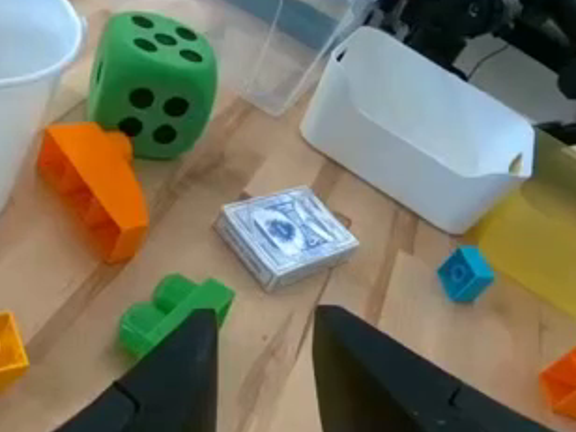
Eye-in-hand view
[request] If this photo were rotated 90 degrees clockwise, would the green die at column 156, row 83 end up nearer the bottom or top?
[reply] top
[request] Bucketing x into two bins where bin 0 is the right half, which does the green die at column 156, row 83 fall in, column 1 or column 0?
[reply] column 1
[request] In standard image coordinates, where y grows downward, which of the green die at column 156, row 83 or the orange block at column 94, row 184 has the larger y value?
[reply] the orange block
